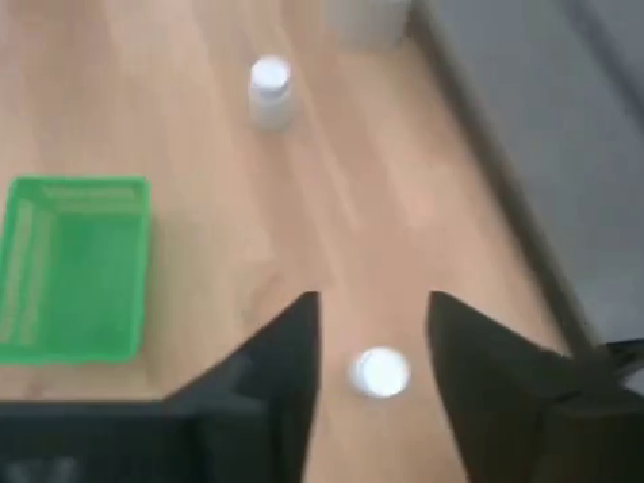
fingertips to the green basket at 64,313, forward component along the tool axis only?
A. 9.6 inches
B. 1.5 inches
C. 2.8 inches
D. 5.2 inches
A

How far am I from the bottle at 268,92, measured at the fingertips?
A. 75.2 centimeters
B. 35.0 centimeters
B

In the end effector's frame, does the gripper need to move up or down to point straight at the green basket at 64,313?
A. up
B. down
B

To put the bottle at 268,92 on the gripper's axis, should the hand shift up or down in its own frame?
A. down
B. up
B

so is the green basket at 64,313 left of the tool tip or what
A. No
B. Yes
B

